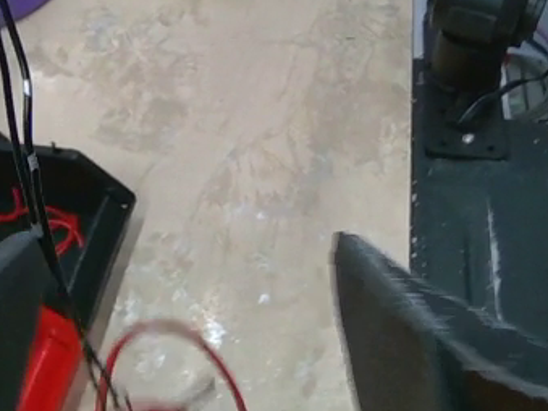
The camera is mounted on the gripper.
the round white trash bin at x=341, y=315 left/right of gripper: not found
pixel of the black bin: x=99, y=219
